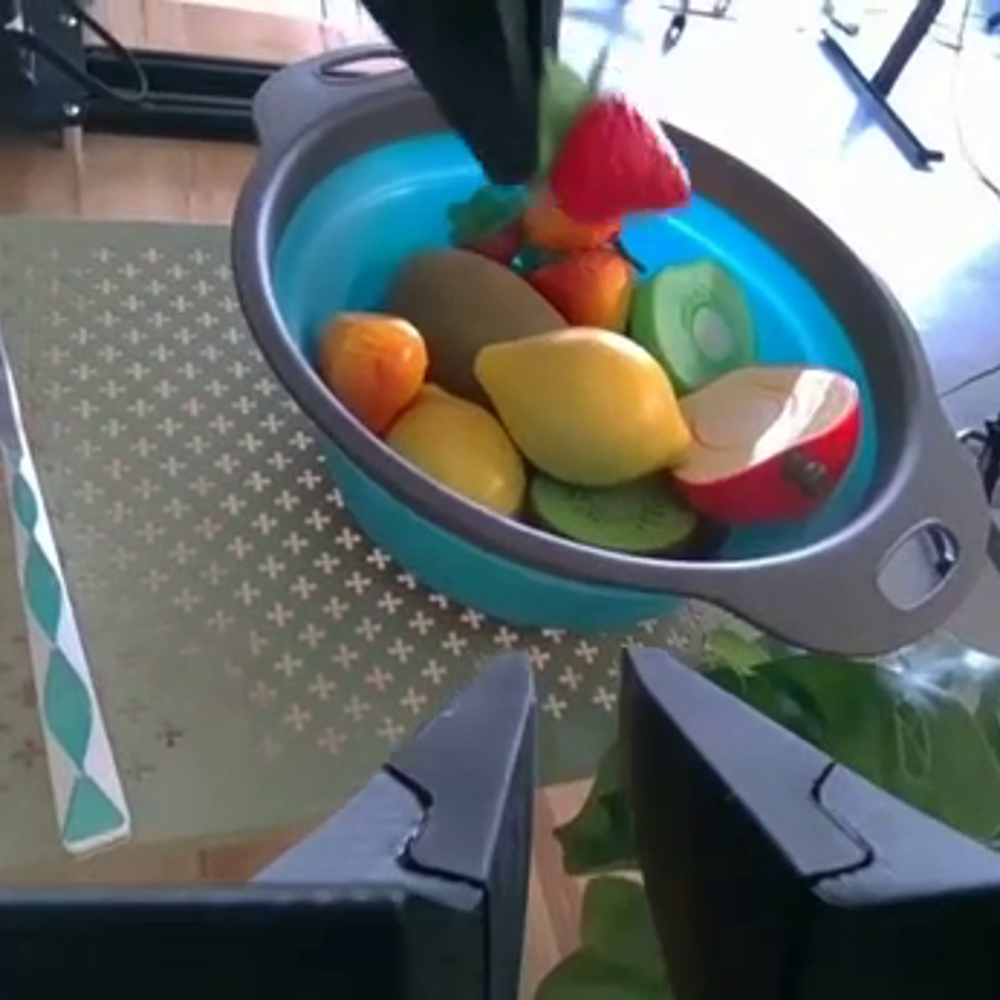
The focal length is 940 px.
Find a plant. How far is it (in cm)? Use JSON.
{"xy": [929, 718], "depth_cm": 21.2}
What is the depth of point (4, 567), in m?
0.24
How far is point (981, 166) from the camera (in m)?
2.96
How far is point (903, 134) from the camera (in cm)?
297.7
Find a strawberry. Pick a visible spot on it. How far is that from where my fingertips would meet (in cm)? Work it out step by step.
Where the fingertips would meet: at (591, 681), depth ≈ 10.9 cm
Strawberry: at (619, 174), depth ≈ 24.0 cm
Forward = object depth − fingertip depth = 24.0 − 10.9 = 13.1 cm
Right of the fingertips ≈ 2.0 cm
Down from the fingertips ≈ -10.8 cm
Distance = √(forward² + right² + down²) = √(13.1² + 2.0² + (-10.8)²) = 17.1 cm
